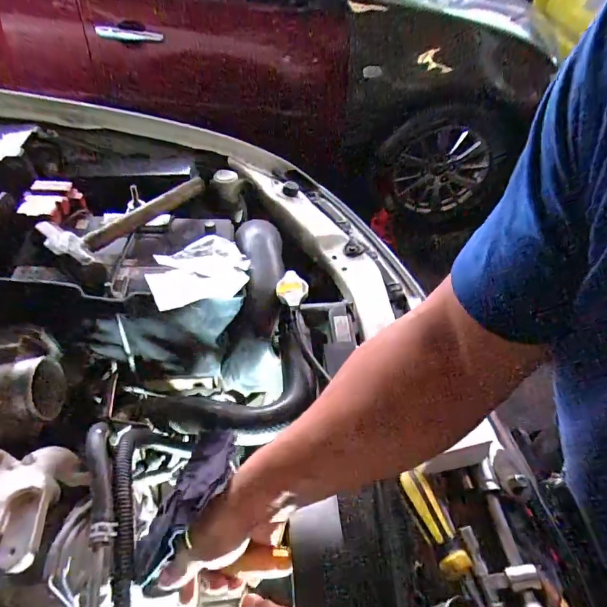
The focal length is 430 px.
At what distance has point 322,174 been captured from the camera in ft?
2.959

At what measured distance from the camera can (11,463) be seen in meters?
0.391

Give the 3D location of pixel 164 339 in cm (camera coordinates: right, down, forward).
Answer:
(-20.3, 5.3, 62.5)

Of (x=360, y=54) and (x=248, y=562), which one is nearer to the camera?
(x=248, y=562)

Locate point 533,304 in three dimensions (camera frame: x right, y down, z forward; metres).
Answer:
(0.167, 0.001, 0.310)

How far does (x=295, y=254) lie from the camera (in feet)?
2.307

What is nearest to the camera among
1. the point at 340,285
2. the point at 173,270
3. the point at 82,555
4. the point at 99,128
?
the point at 82,555

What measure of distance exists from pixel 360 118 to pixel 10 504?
28.65 inches

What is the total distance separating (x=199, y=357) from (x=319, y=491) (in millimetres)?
352

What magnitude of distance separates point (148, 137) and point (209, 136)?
0.113 meters

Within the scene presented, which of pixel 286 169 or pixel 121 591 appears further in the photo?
pixel 286 169

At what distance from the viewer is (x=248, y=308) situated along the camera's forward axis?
631 mm

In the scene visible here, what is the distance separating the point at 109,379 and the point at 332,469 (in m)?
0.359

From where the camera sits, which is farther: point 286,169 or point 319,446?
point 286,169

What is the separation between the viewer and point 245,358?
579 mm

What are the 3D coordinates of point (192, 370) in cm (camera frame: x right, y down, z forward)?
(-18.1, 10.9, 69.7)

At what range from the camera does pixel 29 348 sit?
480mm

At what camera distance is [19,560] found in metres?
0.341

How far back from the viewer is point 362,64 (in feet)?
2.048

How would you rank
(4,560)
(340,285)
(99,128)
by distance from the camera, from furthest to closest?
(99,128), (340,285), (4,560)

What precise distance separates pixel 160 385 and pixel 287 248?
0.319 m

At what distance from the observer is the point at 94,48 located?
693 mm

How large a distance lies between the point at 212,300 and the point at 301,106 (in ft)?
1.237
